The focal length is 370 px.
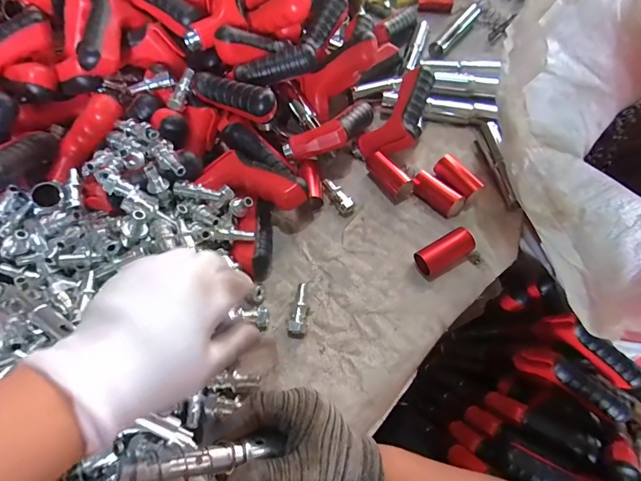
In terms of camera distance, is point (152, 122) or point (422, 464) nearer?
point (422, 464)

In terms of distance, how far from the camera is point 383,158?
461 mm

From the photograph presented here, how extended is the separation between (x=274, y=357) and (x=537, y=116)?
0.387m

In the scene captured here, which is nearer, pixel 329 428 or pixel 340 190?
pixel 329 428

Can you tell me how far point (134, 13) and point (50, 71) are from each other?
4.95 inches

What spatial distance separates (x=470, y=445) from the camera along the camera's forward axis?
49.9 centimetres

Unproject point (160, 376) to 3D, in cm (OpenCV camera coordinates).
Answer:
(-8.8, 7.5, 20.2)

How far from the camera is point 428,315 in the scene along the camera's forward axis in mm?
385

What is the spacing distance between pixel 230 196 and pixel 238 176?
0.081ft

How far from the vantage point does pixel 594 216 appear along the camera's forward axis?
13.36 inches

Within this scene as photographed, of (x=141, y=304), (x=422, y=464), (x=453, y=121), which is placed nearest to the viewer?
(x=141, y=304)

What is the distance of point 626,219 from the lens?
335mm

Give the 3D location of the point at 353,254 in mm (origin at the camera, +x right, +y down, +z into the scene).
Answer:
(38, 17, 426)

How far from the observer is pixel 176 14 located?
46.7 centimetres

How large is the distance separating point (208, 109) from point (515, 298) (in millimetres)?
526

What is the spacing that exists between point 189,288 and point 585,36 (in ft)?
1.755

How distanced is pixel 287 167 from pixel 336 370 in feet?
0.808

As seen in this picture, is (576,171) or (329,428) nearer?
(329,428)

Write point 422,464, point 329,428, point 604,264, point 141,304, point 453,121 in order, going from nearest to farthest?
point 141,304 < point 329,428 < point 422,464 < point 604,264 < point 453,121

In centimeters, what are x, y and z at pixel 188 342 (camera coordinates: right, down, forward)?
(-7.6, 5.9, 21.2)

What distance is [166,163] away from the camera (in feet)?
1.277

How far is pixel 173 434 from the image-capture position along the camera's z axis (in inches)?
12.73

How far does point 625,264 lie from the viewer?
0.354 meters
